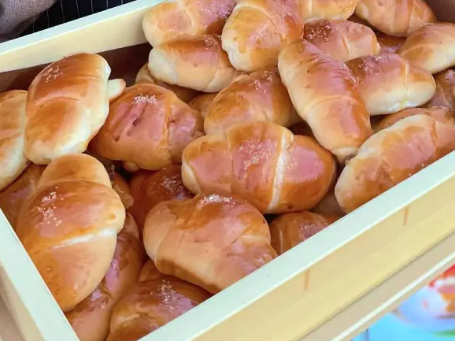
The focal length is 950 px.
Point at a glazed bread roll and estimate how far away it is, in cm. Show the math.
Location: (260, 168)
Edge pixels: (183, 158), (334, 176)
Apparent size = sqrt((334 - 183)^2 + (176 - 158)^2) = 152 px
True size: about 10.5 cm
Distance = focal length * true size / apparent size = 950 * 10.5 / 152 = 65.6 cm
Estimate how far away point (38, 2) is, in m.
0.857
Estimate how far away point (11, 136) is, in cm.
67.8
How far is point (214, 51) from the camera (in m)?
0.738
